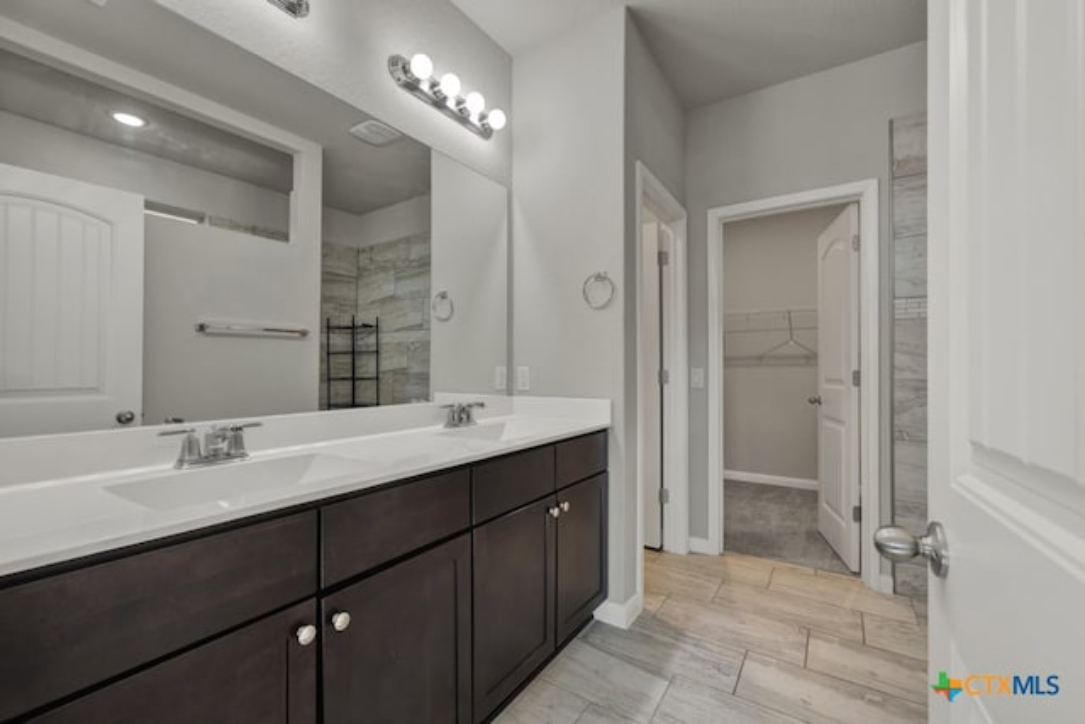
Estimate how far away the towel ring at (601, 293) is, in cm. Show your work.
Edge pixels: (599, 271), (599, 310)
Physical size ~ 17.6 cm
Size in the image = 310 - 271 = 39 px
Focal length ~ 480 px
Distance = focal length * physical size / size in the image = 480 * 17.6 / 39 = 216.6 cm
